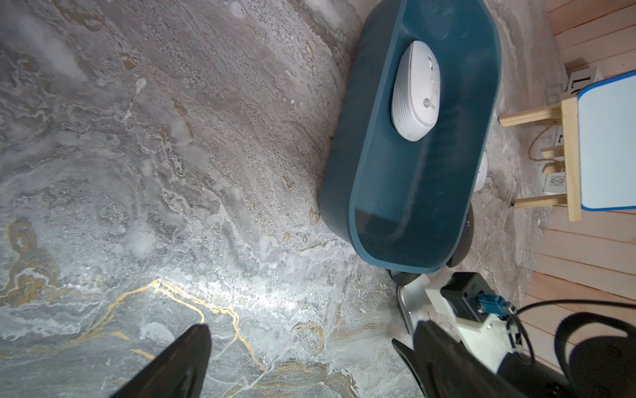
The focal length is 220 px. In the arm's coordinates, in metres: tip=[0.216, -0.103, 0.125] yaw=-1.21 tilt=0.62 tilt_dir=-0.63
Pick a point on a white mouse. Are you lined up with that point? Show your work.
White mouse: at (416, 89)
Going straight down, the gripper lands at: (245, 249)
Gap right in the picture ≈ 0.164 m
Gap up in the picture ≈ 0.137 m
Picture right, in the arm's axes = (cos(yaw), sin(yaw)) = (cos(-1.21), sin(-1.21)) = (0.353, -0.936)
Picture up, in the arm's axes = (-sin(yaw), cos(yaw)) = (0.936, 0.353)
Move = gap right · picture right + gap up · picture up = 0.164 · (0.353, -0.936) + 0.137 · (0.936, 0.353) = (0.186, -0.105) m
Goal = tip + move = (0.216, -0.103) + (0.186, -0.105) = (0.402, -0.208) m
Distance to move = √(0.186² + (-0.105)²) = 0.214 m
Lined up (within 0.02 m)? 0.214 ≥ 0.02, so no
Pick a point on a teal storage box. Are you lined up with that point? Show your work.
Teal storage box: at (396, 189)
Going straight down, the gripper lands at: (245, 249)
Gap right in the picture ≈ 0.177 m
Gap up in the picture ≈ 0.040 m
Picture right, in the arm's axes = (cos(yaw), sin(yaw)) = (cos(-1.21), sin(-1.21)) = (0.353, -0.936)
Picture up, in the arm's axes = (-sin(yaw), cos(yaw)) = (0.936, 0.353)
Move = gap right · picture right + gap up · picture up = 0.177 · (0.353, -0.936) + 0.040 · (0.936, 0.353) = (0.100, -0.152) m
Goal = tip + move = (0.216, -0.103) + (0.100, -0.152) = (0.316, -0.255) m
Distance to move = √(0.100² + (-0.152)²) = 0.182 m
Lined up (within 0.02 m)? 0.182 ≥ 0.02, so no
